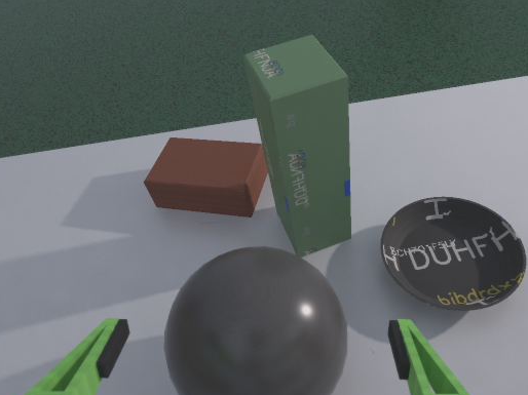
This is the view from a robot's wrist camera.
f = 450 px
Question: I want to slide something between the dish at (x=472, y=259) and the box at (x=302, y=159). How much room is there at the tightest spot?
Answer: 0.015 m

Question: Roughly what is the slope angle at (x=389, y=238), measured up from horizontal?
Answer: 53 deg

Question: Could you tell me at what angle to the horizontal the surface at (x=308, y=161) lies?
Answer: 90 deg

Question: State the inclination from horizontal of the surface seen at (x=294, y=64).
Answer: 0 deg

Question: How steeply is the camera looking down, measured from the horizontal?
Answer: 47 deg

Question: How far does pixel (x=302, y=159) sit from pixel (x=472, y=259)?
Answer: 0.094 m

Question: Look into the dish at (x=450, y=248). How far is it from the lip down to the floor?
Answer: 0.009 m

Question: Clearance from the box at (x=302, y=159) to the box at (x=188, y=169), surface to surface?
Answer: 0.013 m

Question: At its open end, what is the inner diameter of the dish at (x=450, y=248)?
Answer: 0.059 m

